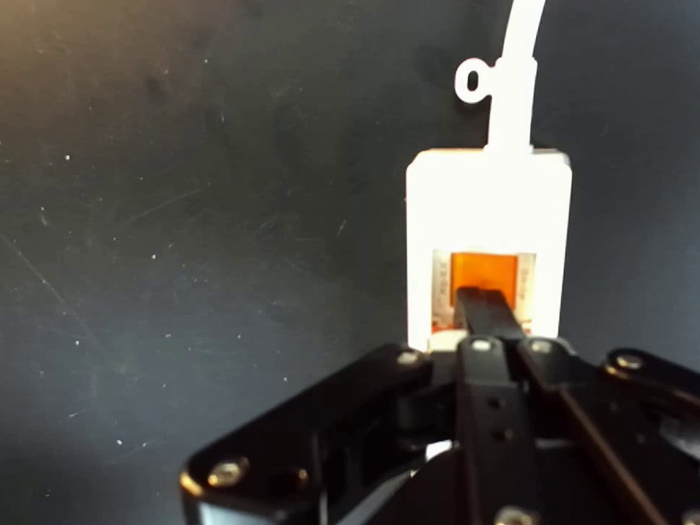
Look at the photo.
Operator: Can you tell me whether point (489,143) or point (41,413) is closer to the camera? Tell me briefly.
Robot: The closer one is point (489,143).
